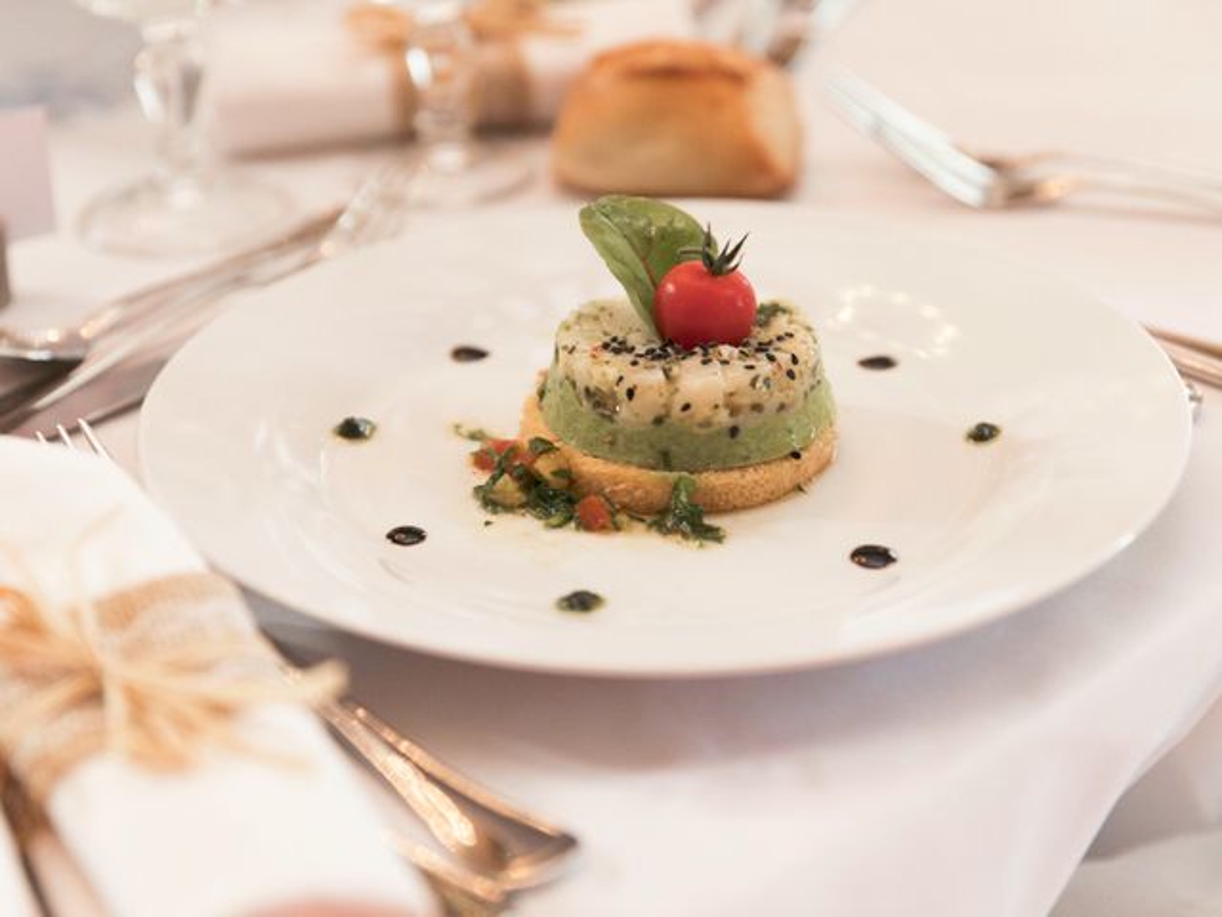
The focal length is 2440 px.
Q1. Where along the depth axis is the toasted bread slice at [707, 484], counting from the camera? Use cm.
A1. 67.4 centimeters.

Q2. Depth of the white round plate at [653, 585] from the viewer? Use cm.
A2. 62.5 centimeters.

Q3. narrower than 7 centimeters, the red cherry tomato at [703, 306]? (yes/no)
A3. Yes.

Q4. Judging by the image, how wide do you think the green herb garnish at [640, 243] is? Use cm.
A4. 2.8 centimeters.

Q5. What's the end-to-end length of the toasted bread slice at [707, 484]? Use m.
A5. 0.083 meters.

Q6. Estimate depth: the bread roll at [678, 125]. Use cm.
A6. 88.1 centimeters.

